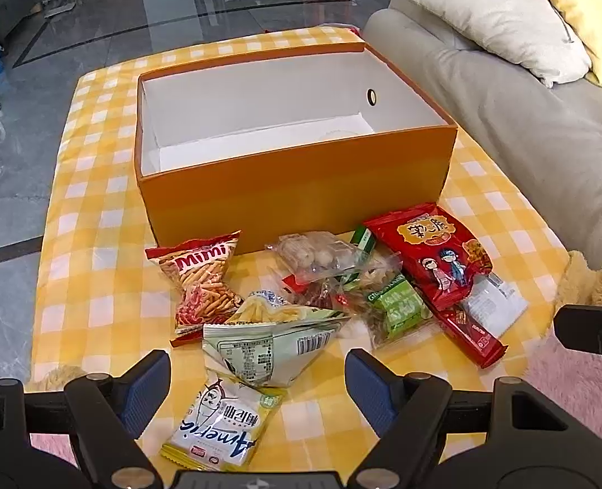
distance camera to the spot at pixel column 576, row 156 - 22.6 inches
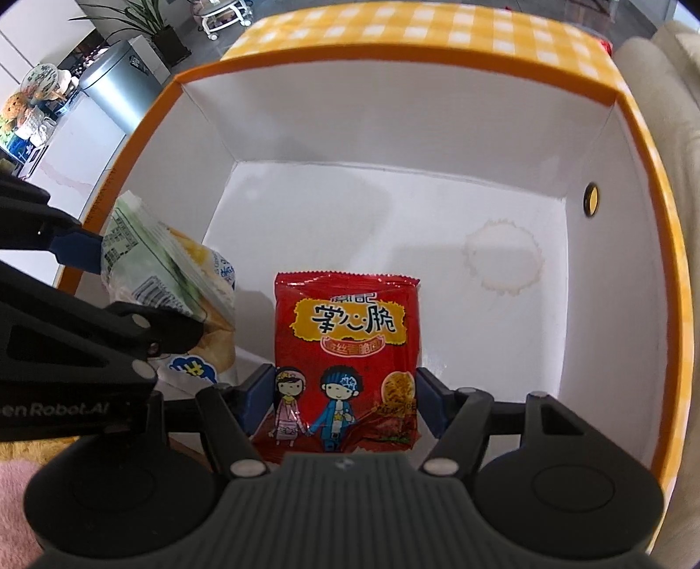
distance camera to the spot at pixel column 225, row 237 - 10.3 inches
